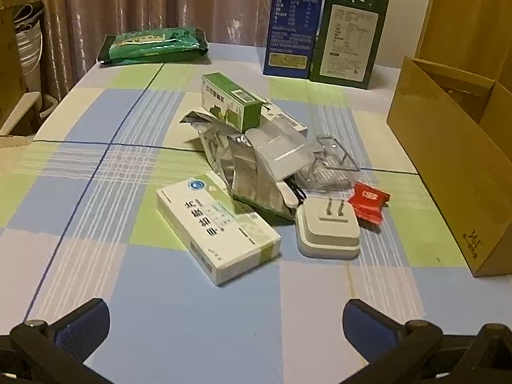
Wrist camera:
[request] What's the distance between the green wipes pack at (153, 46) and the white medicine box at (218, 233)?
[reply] 49.9 centimetres
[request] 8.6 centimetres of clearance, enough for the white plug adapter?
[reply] yes
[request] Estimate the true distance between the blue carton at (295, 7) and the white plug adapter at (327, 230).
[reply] I'd say 45.5 centimetres.
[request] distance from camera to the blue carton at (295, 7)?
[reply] Looks like 56.7 centimetres.
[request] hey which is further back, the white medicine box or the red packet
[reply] The red packet is further away.
